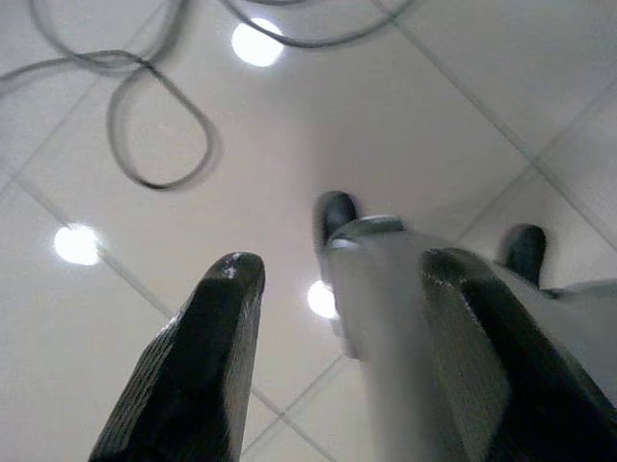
Distance of the point at (198, 148) from the lens? Use cm. Digits only.
55.3
Say how far the point at (271, 385) is from the point at (446, 254). Use cm. Digits only.
56.5
How far from the camera would you say the point at (335, 84) is? Use cm. Digits only.
54.0
Compare the depth of the point at (446, 254) and the point at (201, 186); which is closer to the camera?
point at (446, 254)
the point at (279, 418) further than 36cm from cam
(yes/no)
Yes
How far is the point at (106, 131) from me, looking through this camera? Use cm. Digits only.
55.0
